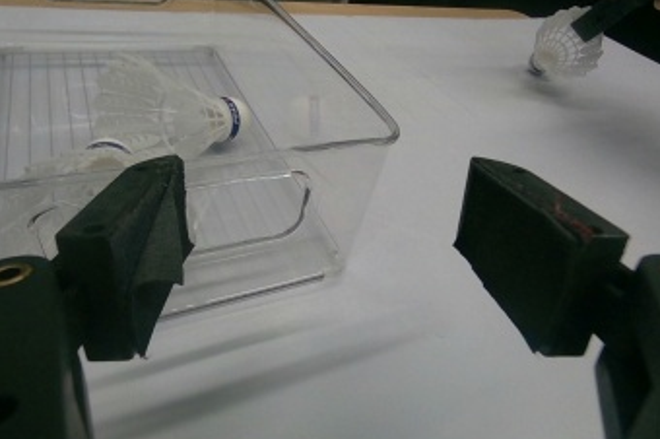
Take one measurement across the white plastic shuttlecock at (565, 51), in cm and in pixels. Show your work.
Real size ≈ 6.1 cm
Edge pixels: (565, 10), (565, 74)
Apparent size = 74 - 10 = 64 px
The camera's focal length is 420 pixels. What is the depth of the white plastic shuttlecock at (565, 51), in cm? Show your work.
Distance from the camera = focal length × real size / apparent size = 420 × 6.1 / 64 = 40.0 cm
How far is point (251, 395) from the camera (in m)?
0.152
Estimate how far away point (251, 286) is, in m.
0.177
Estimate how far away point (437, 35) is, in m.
0.495
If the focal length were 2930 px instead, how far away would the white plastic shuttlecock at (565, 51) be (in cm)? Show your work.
Distance from the camera = focal length × real size / apparent size = 2930 × 6.1 / 64 = 279.3 cm
